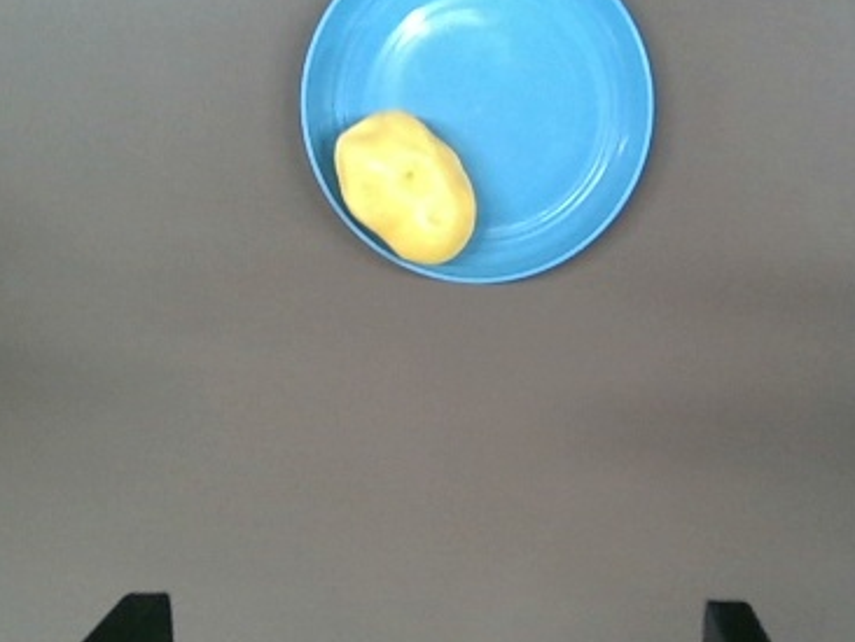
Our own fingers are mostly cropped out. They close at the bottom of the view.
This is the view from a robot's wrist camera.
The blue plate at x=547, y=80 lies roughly 0.407 m from the fingertips.
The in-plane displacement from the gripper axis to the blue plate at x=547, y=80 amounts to 0.039 m to the right and 0.139 m up.
